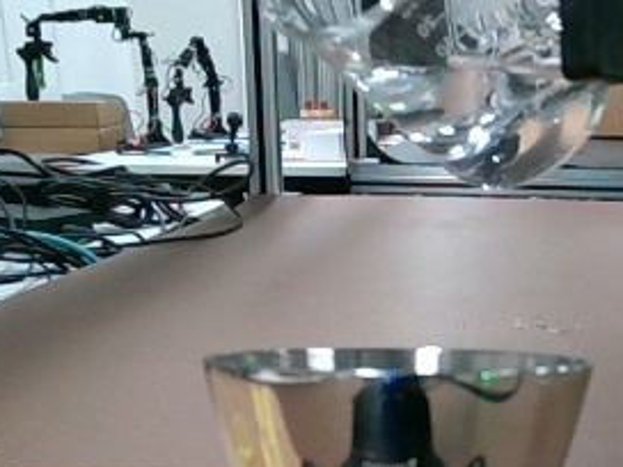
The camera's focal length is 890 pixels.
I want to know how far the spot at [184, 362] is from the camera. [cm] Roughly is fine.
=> 55
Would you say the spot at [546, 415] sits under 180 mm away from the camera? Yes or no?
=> Yes.
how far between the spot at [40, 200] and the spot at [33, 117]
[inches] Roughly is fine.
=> 59
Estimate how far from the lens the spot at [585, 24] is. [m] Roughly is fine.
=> 0.26
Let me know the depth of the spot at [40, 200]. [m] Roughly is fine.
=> 1.10
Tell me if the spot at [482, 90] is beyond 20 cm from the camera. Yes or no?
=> Yes.
